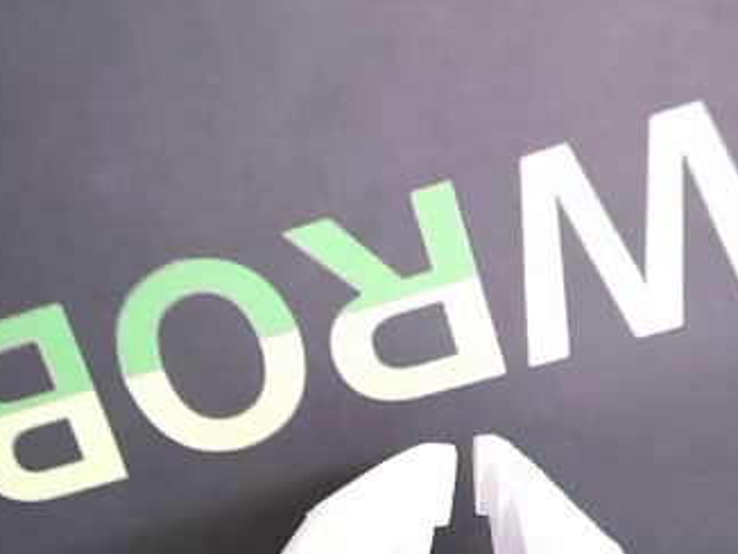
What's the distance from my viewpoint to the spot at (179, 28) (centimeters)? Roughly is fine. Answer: 15 cm.
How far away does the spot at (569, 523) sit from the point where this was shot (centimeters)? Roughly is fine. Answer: 10 cm from the camera.
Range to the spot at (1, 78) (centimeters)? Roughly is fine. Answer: I'd estimate 16 cm.
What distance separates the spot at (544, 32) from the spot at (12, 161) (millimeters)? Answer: Looks like 105 mm.
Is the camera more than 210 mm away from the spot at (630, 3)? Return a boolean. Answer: False
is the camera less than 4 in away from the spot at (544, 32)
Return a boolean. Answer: False
